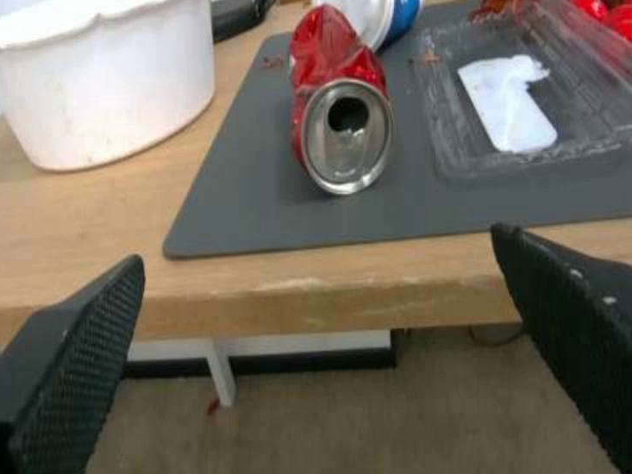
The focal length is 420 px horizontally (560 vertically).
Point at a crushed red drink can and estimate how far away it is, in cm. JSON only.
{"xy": [341, 115], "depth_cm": 24.3}
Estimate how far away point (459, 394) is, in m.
1.02
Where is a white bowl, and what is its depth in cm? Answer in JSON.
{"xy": [100, 69], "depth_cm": 32.5}
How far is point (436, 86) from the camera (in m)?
0.33
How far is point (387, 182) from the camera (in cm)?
25.8
